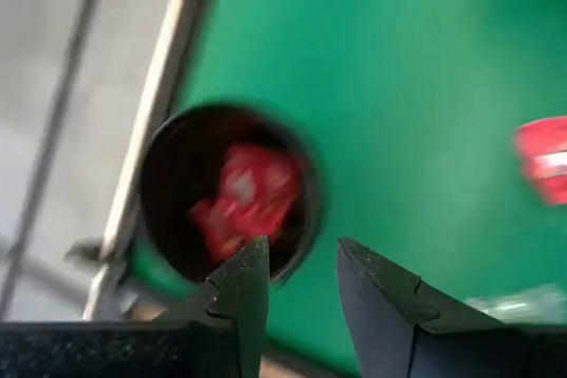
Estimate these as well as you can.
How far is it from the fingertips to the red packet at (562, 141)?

Roughly 29.5 cm

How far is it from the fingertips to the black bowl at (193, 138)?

Roughly 21.2 cm

